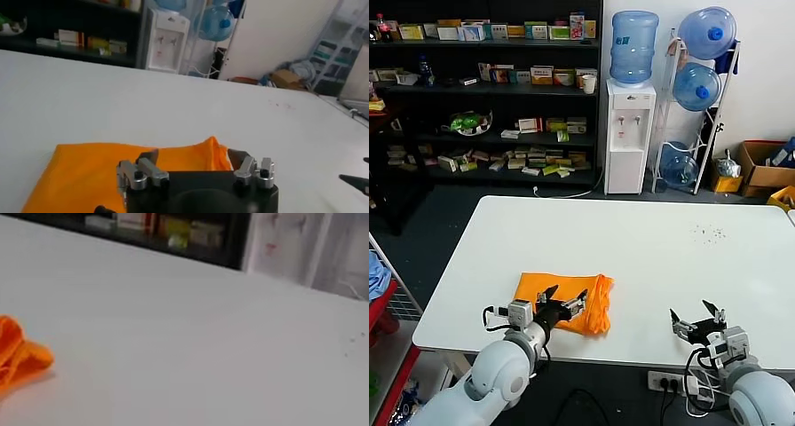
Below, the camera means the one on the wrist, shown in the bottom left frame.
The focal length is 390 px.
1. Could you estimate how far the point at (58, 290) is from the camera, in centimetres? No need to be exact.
Approximately 54 centimetres
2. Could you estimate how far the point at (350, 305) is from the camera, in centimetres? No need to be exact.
Approximately 61 centimetres
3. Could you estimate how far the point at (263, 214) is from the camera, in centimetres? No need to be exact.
Approximately 152 centimetres
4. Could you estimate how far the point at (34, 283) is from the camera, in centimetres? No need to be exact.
Approximately 55 centimetres
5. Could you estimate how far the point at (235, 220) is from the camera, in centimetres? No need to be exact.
Approximately 163 centimetres
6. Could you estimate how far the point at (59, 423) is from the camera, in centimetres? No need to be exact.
Approximately 33 centimetres
